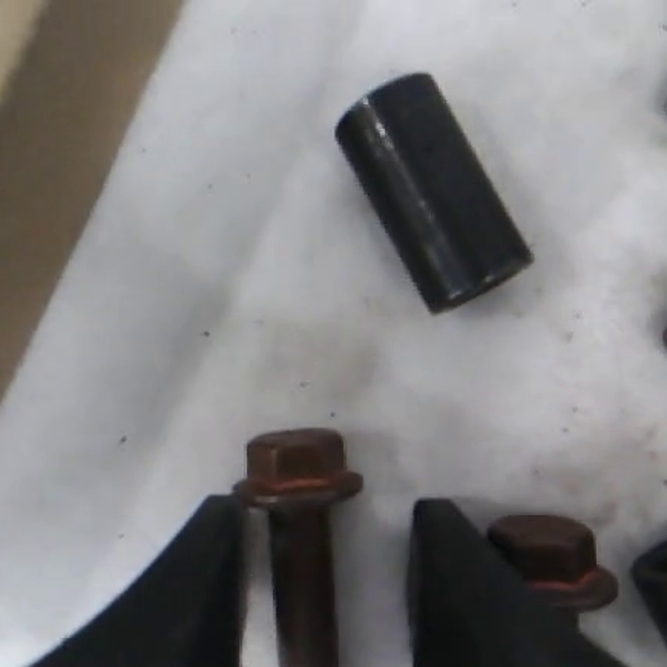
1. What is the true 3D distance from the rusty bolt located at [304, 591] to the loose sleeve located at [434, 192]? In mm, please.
62 millimeters
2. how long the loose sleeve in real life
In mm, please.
35 millimeters
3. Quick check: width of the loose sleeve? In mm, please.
16 millimeters
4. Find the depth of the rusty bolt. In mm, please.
113 millimeters
